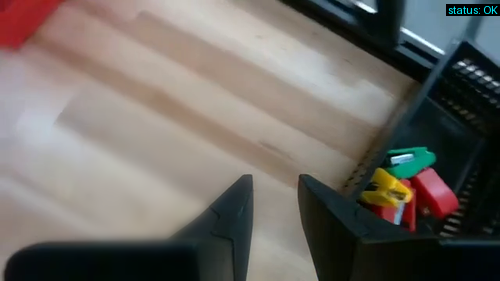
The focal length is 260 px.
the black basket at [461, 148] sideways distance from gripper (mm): right: 177
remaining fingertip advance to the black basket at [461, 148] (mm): 114
